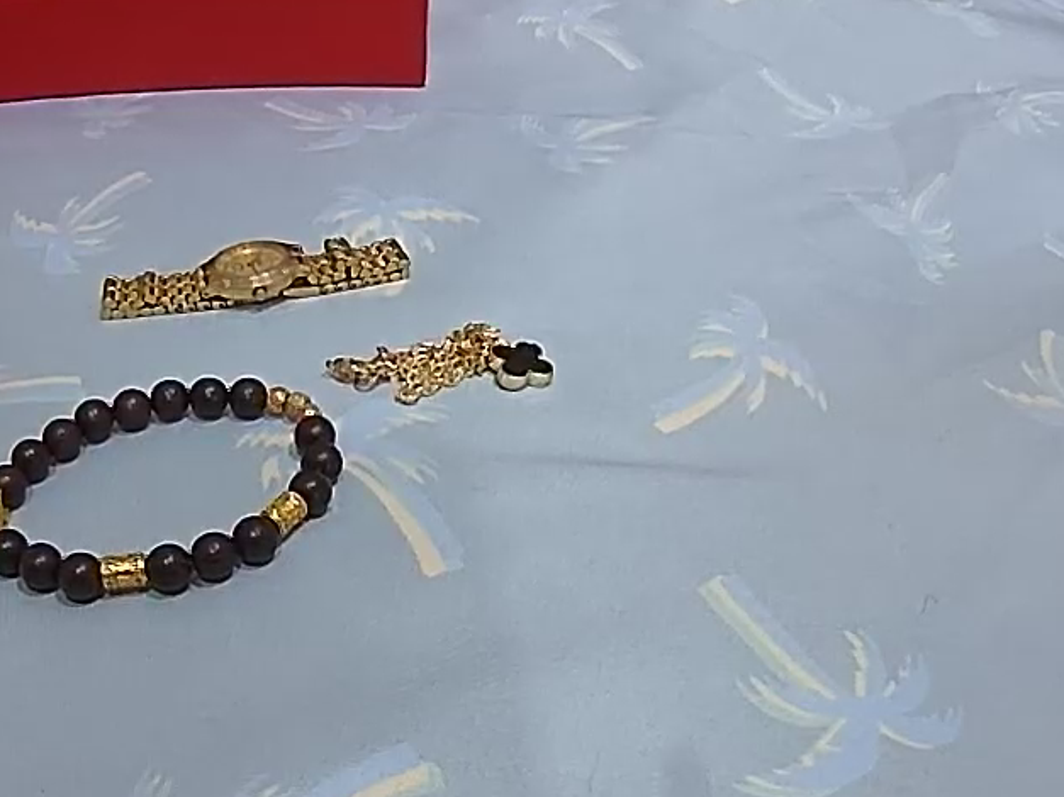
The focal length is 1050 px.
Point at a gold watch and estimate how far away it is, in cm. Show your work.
Position in the image: (253, 273)
Opposite edges: (101, 287), (407, 259)
Span in pixels = sqrt((407 - 101)^2 + (287 - 259)^2) = 307 px
Actual span ≈ 7.5 cm
Depth = focal length * actual span / span in pixels = 1050 * 7.5 / 307 = 25.7 cm
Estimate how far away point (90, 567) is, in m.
0.177
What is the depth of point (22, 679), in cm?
16.6
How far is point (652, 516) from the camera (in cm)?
19.6
